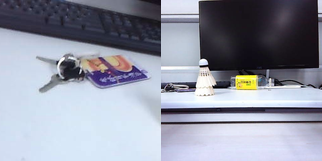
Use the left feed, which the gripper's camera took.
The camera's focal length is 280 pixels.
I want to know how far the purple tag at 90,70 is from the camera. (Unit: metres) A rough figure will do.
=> Somewhere near 0.41 m.
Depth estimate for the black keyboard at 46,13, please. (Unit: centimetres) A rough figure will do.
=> That's 50 cm.
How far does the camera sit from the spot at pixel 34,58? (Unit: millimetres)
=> About 415 mm.
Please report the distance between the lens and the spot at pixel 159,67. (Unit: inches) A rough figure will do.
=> It's roughly 19 in from the lens.
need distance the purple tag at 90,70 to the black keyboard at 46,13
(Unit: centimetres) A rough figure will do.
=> It's about 15 cm.
